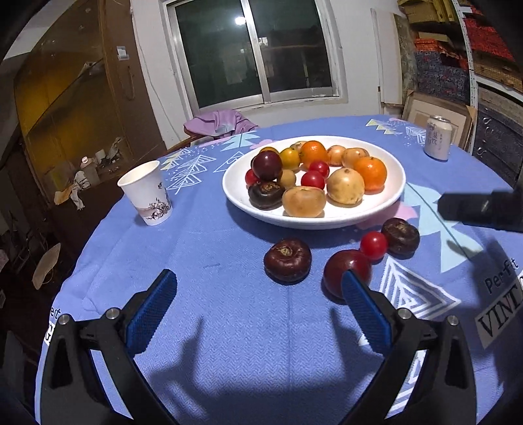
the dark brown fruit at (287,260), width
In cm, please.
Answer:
approximately 4.1 centimeters
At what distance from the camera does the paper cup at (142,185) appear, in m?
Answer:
approximately 0.241 meters
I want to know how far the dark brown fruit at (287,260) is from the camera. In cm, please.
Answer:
approximately 16.5 centimeters
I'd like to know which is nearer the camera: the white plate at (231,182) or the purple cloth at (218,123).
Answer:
the white plate
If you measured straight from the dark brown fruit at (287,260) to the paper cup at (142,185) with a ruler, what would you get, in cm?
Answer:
approximately 21.4 centimeters
